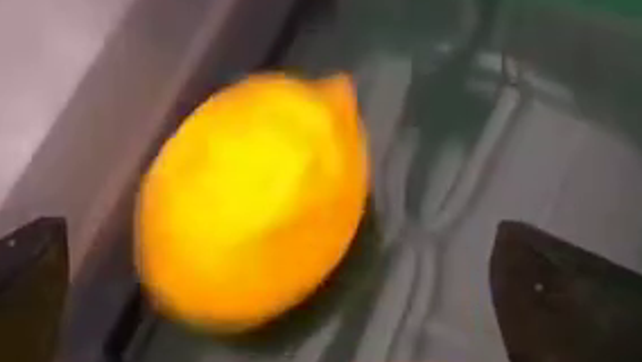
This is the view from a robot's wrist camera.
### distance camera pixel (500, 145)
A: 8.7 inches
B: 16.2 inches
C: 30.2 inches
A

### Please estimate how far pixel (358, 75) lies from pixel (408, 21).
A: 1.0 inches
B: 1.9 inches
A

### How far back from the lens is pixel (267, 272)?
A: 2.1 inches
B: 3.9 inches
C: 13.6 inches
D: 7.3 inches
D

